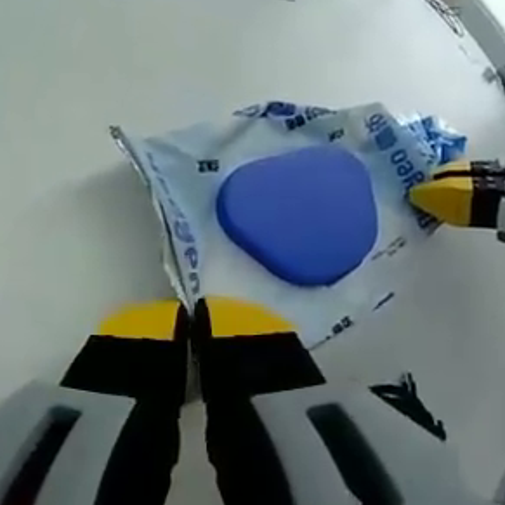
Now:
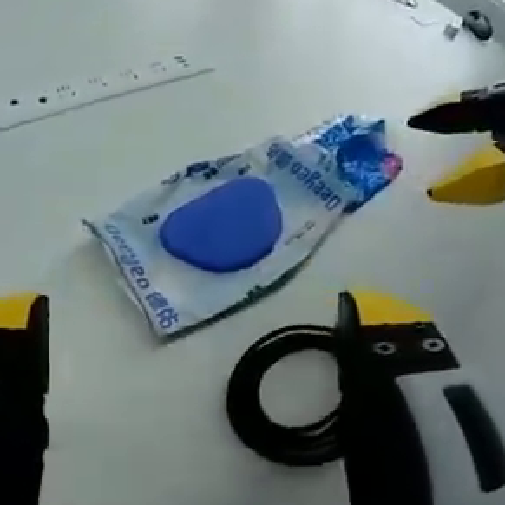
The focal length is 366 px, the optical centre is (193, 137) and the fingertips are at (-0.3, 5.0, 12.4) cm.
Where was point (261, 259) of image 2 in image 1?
[345, 277]
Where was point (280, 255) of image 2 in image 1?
[365, 277]
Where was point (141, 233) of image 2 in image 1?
[194, 186]
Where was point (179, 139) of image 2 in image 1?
[252, 62]
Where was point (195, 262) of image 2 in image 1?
[260, 258]
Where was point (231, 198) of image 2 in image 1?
[318, 172]
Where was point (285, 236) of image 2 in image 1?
[375, 251]
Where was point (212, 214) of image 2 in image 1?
[292, 188]
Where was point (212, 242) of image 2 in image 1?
[290, 232]
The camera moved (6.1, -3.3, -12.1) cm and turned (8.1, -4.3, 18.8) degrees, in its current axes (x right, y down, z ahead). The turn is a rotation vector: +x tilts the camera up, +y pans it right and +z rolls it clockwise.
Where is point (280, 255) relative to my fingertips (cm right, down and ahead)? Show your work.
In image 1: (365, 277)
Lens distortion: too large to triangulate
Depth by eye ~ 27.6 cm
Right of the camera ~ 6.9 cm
Down from the camera ~ 9.4 cm
Offset = (right, down, depth) - fingertips = (6.9, 9.4, 27.6) - (-0.3, 5.0, 12.4) = (7.2, 4.4, 15.2) cm
Would the fingertips close on that exact spot? no
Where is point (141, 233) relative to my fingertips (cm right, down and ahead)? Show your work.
In image 1: (194, 186)
Lens distortion: small
Without the rotation = (194, 186) rotated by (-8.1, 4.3, -18.8) degrees = (246, 232)
Shift in x = 246 - 141 = 105 px
Pixels from centre = 246 - 193 = 53 px
Depth = (focal length * move right - pixels from centre * move ahead) / shift = (366 * 6.1 - 53 * (-12.1)) / 105 = (2232.6 - (-641.3)) / 105 = 2873.9 / 105 = 27.4 cm
Right of the camera ~ -4.0 cm
Down from the camera ~ 7.3 cm
Offset = (right, down, depth) - fingertips = (-4.0, 7.3, 27.4) - (-0.3, 5.0, 12.4) = (-3.7, 2.3, 15.0) cm
Would the fingertips close on that exact spot? no
